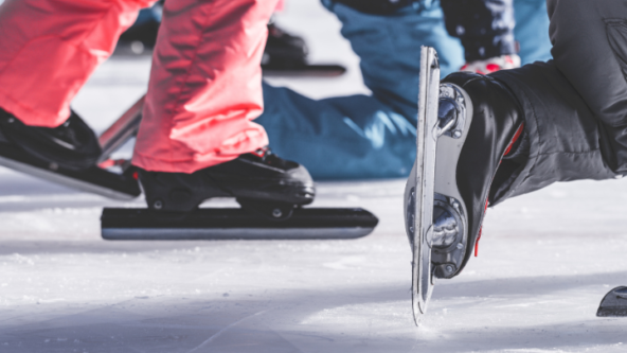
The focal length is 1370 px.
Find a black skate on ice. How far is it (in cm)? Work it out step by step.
Location: (452, 171)
Endpoints: (416, 323), (471, 73)
Size in pixels = √((471 − 416)² + (323 − 73)²) = 256 px
True size ≈ 36.4 cm
Depth = focal length × true size ÷ size in pixels = 1370 × 36.4 ÷ 256 = 194.8 cm
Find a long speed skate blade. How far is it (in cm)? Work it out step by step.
Location: (425, 182)
Endpoints: (416, 324), (429, 49)
Size in pixels = √((429 − 416)² + (324 − 49)²) = 275 px
True size ≈ 38.1 cm
Depth = focal length × true size ÷ size in pixels = 1370 × 38.1 ÷ 275 = 189.8 cm
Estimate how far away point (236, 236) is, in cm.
252.0
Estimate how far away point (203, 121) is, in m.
2.42
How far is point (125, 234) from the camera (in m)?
2.49
